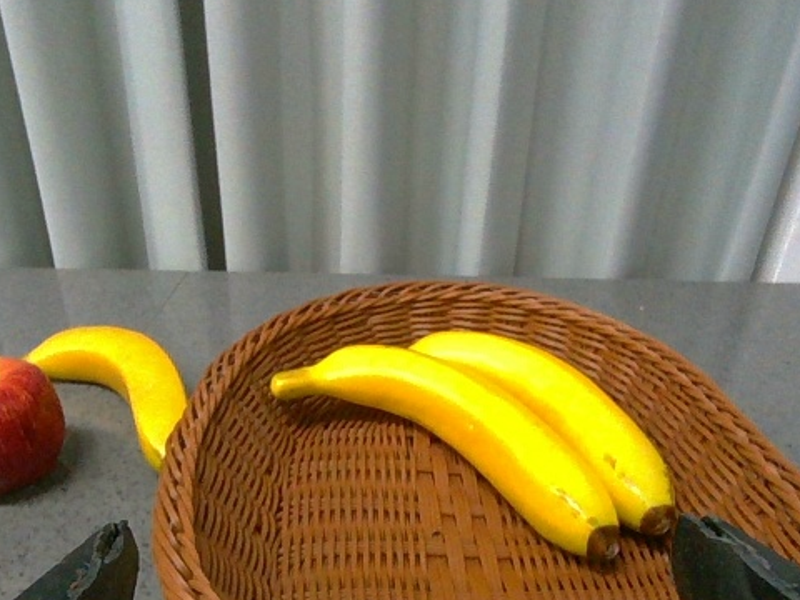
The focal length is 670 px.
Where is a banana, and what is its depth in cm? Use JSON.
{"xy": [494, 432], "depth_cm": 32.8}
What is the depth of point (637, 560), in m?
0.295
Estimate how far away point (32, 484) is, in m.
0.362
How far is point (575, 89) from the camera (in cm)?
58.0
